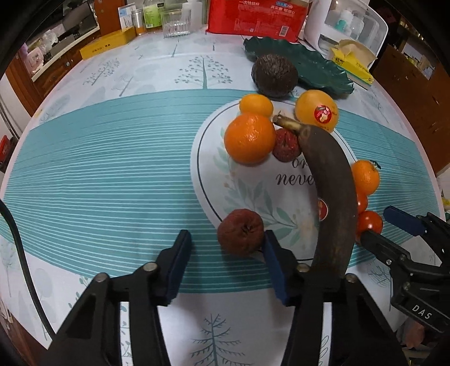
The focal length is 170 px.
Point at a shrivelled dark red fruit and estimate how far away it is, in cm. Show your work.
Pixel: (241, 232)
Edge pixels: (235, 255), (246, 208)
Span in the image = √((246 - 235)² + (255 - 208)²) = 48 px
True span ≈ 3.1 cm
Depth = focal length × true span / span in the image = 170 × 3.1 / 48 = 11.0 cm
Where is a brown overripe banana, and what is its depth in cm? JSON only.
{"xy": [332, 191], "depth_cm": 11.1}
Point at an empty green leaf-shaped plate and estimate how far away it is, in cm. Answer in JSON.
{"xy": [318, 66], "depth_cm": 27.8}
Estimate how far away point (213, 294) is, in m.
0.11
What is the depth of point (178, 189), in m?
0.14
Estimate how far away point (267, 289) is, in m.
0.12
